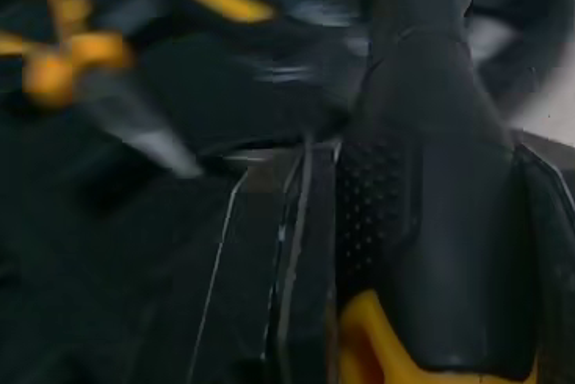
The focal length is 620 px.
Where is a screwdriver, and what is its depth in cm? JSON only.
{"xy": [433, 259], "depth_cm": 7.1}
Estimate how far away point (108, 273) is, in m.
0.179
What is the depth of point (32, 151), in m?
0.214
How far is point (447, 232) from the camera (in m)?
0.073
